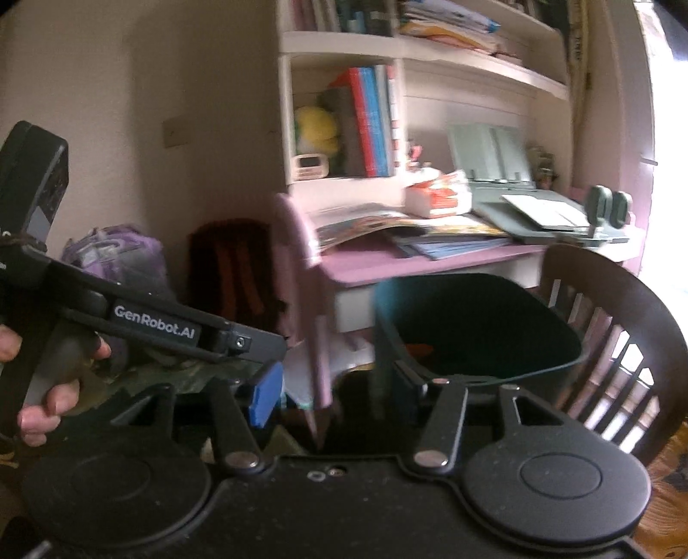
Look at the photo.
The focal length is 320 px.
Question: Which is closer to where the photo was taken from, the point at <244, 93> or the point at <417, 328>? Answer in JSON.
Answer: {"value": "point at <417, 328>"}

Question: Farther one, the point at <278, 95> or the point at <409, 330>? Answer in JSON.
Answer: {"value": "point at <278, 95>"}

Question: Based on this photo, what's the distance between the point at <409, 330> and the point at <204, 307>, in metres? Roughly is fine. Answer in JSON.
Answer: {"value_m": 0.63}

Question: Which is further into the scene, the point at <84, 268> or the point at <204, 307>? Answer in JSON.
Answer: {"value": "point at <204, 307>"}

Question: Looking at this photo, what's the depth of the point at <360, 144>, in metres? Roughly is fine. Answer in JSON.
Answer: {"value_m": 0.71}

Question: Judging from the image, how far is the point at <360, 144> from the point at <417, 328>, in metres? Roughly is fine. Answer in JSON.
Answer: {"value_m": 0.49}

